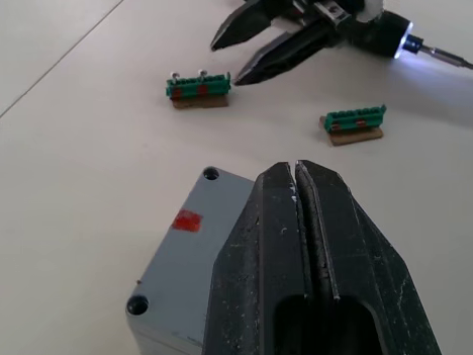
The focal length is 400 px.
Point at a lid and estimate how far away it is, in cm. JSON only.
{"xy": [186, 250], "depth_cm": 16.6}
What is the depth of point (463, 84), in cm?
37.4
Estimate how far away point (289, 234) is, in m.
0.067
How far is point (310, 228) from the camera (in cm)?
7.0
